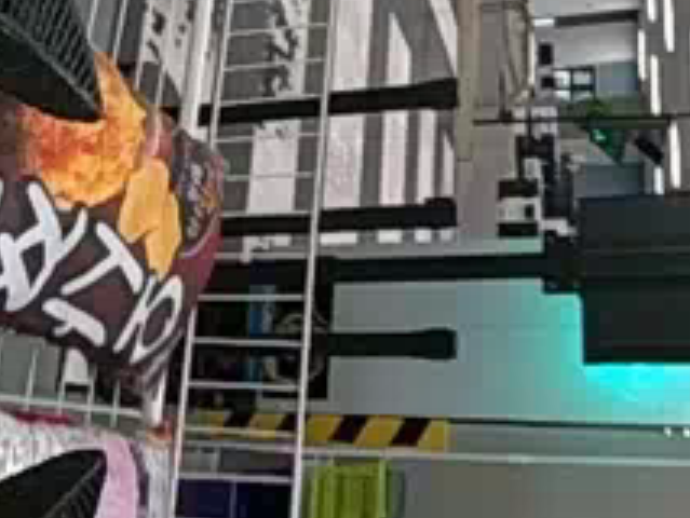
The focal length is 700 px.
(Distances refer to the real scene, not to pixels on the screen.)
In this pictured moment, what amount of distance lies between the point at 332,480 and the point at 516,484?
18.11 inches

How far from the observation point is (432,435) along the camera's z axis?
1.824m

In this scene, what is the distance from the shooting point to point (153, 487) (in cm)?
32.6

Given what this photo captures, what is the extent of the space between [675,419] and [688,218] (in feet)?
2.283

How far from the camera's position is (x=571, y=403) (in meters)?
1.719

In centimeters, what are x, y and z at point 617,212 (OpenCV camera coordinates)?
(47.6, -8.2, 121.1)

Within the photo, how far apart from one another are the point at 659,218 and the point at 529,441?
2.479ft

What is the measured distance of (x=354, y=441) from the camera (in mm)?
1840

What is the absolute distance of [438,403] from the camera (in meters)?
1.840

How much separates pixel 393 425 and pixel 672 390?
0.705 metres

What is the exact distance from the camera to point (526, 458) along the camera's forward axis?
5.098 ft

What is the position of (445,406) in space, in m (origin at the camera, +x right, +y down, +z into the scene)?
(0.266, 0.390, 1.833)

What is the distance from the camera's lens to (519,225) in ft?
25.244

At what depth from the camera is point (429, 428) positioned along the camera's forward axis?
1.832 meters

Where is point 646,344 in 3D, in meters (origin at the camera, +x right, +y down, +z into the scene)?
(0.514, 0.147, 1.169)

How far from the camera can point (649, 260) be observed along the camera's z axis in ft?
3.611
